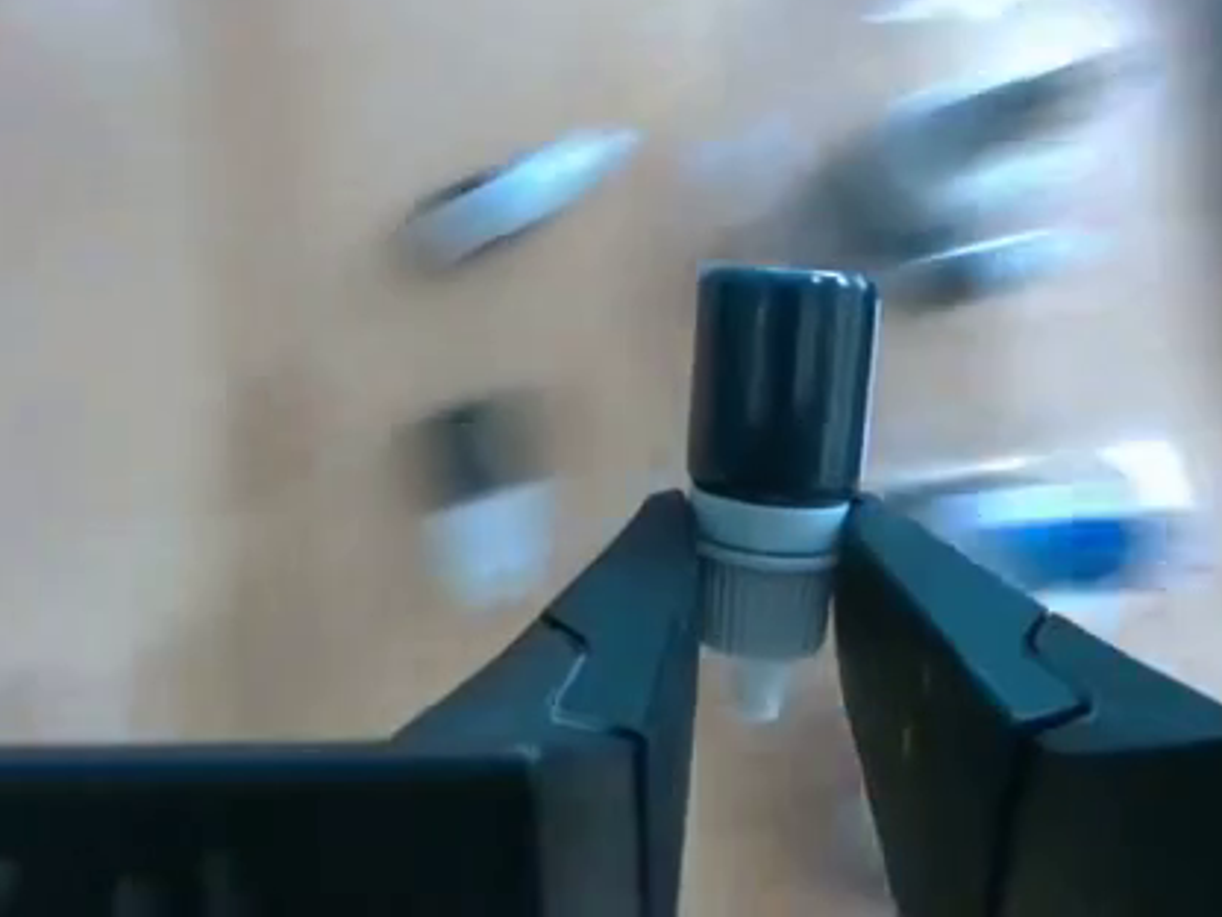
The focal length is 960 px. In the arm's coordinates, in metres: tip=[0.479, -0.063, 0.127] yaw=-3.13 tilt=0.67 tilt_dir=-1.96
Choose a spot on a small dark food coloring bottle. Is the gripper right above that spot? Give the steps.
Small dark food coloring bottle: at (782, 404)
Going straight down, the gripper lands at: (572, 592)
Gap right in the image ≈ -0.008 m, after correcting for the viewing angle (in raw pixels, the point is right of the landing spot)
Gap up in the image ≈ 0.012 m
Image right, in the arm's axes = (cos(yaw), sin(yaw)) = (cos(-3.13), sin(-3.13)) = (-1.000, -0.012)
Image up, in the arm's axes = (-sin(yaw), cos(yaw)) = (0.012, -1.000)
Move = gap right × image right + gap up × image up = -0.008 × (-1.000, -0.012) + 0.012 × (0.012, -1.000) = (0.008, -0.012) m
New position = tip + move = (0.479, -0.063) + (0.008, -0.012) = (0.487, -0.075) m
Length of the move = √(0.008² + (-0.012)²) = 0.014 m
Lined up (within 0.02 m)? 0.014 < 0.02, so yes
